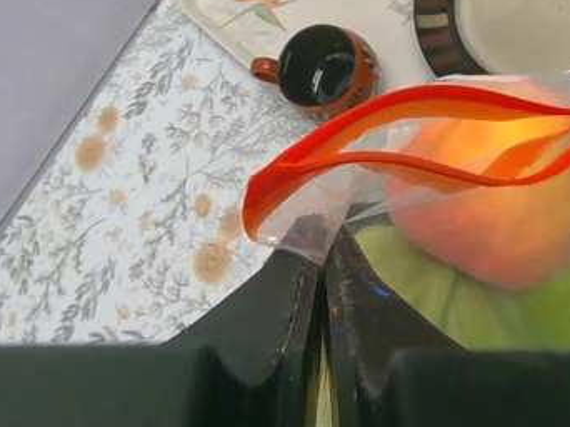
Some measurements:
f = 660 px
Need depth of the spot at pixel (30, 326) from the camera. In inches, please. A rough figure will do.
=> 28 in
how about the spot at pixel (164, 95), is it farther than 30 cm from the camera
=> yes
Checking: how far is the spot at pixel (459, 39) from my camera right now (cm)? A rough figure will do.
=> 51 cm
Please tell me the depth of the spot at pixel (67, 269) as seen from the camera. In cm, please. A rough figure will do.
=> 69 cm
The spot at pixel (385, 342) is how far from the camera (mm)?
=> 81 mm
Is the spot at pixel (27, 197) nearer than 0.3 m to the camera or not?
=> no
